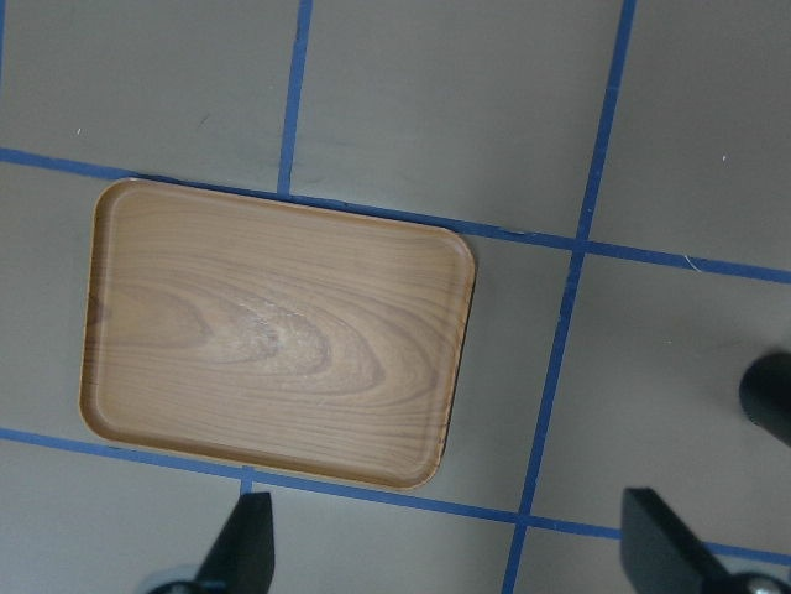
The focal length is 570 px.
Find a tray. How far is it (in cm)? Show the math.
Position in the image: (262, 333)
Opposite edges: (87, 304), (457, 364)
Apparent size = sqrt((457 - 87)^2 + (364 - 304)^2) = 375 px
Actual size ≈ 31.1 cm
Distance from the camera = focal length * actual size / apparent size = 570 * 31.1 / 375 = 47.3 cm
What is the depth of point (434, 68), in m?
0.44
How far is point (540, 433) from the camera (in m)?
0.49
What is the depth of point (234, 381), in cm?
48.6
